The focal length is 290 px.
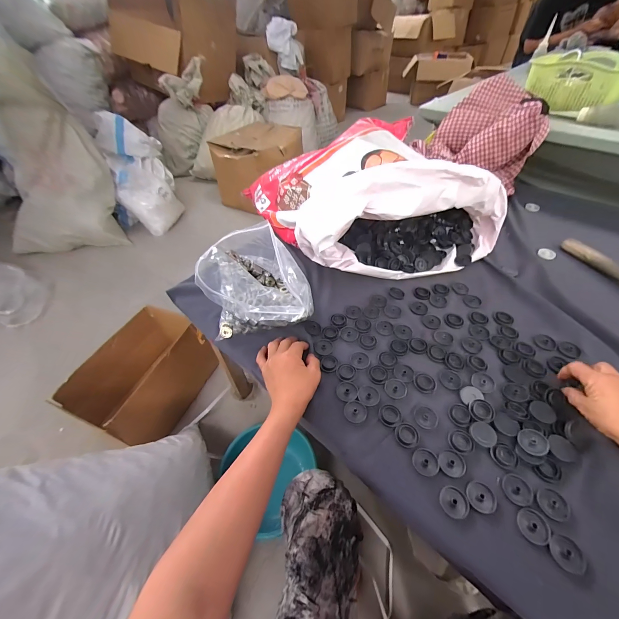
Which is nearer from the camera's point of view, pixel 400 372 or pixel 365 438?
pixel 365 438

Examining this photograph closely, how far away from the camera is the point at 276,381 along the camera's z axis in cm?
42.9

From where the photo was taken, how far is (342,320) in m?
0.55

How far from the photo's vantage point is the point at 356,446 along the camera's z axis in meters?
0.41

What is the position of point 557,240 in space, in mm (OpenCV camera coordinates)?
(613, -171, 706)

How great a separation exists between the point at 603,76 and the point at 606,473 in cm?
89.4

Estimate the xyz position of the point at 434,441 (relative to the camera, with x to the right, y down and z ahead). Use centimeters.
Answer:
(17.6, 18.6, 40.1)

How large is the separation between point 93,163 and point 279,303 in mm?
1936

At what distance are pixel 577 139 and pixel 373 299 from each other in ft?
2.28

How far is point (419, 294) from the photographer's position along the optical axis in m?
0.59

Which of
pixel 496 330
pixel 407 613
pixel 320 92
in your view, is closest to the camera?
pixel 496 330

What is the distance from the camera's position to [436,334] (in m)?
0.52

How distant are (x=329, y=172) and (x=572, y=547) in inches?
29.86

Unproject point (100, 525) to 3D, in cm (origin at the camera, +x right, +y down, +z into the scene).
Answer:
(-32.8, 33.9, 44.8)

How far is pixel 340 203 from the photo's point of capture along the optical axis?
553 millimetres

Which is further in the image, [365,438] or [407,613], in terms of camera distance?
[407,613]

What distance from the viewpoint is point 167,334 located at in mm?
1061

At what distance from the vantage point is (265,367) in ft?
1.51

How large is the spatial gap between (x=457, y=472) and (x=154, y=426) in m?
0.79

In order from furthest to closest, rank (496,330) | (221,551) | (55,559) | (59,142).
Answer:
1. (59,142)
2. (496,330)
3. (55,559)
4. (221,551)

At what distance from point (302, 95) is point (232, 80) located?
0.55m

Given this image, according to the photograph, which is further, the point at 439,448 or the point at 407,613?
the point at 407,613

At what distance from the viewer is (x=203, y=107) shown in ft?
7.17
